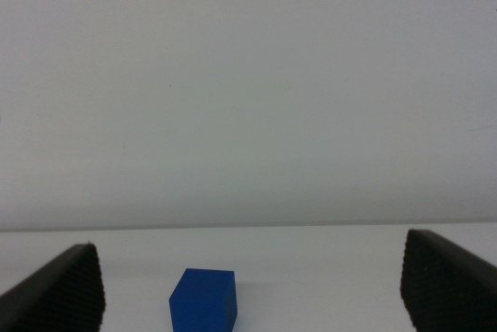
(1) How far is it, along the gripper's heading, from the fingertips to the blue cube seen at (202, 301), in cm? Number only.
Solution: 20.8
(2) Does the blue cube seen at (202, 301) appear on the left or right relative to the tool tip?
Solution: left
